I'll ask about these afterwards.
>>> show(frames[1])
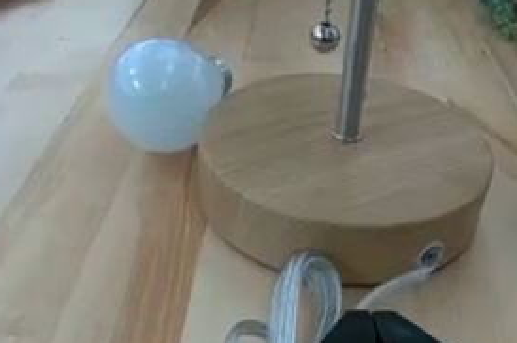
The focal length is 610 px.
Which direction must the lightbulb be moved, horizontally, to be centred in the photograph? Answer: right
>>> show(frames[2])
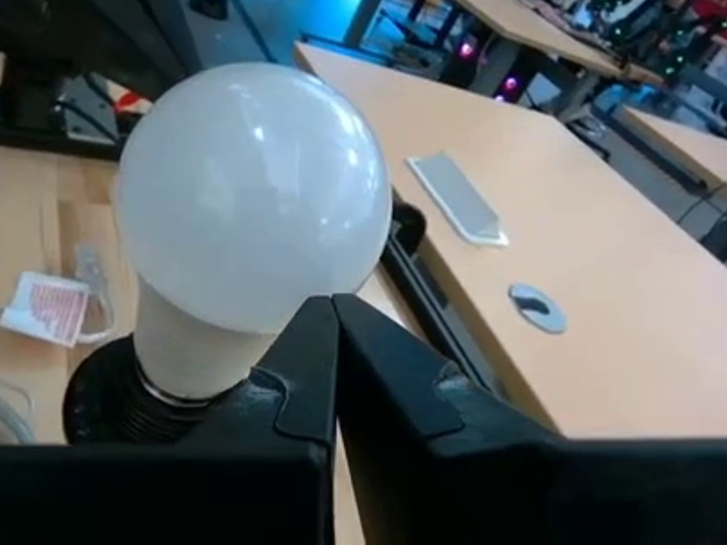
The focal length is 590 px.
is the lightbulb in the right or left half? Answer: left
